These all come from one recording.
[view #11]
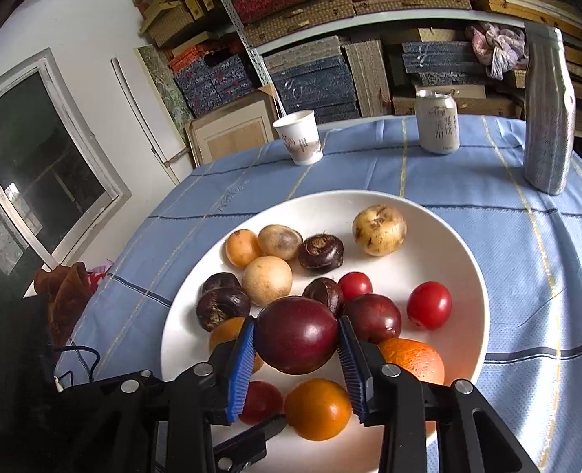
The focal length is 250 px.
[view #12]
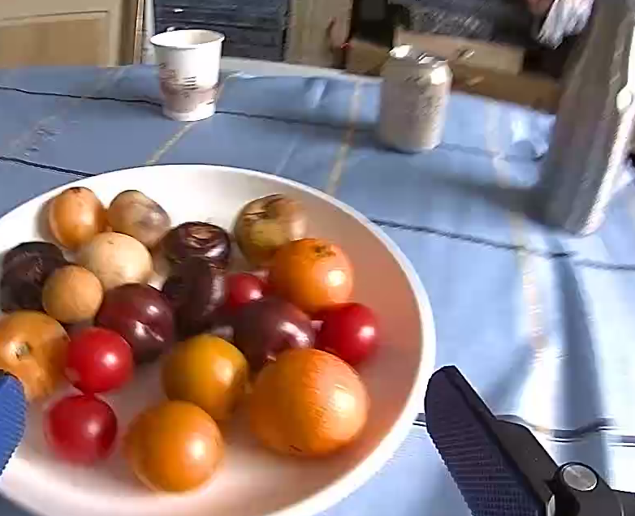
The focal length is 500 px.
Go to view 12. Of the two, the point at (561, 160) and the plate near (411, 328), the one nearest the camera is the plate near (411, 328).
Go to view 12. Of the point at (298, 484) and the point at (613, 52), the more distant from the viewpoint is the point at (613, 52).
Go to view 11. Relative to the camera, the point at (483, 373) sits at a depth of 11.0cm.
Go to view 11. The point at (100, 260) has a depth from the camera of 102.5cm.
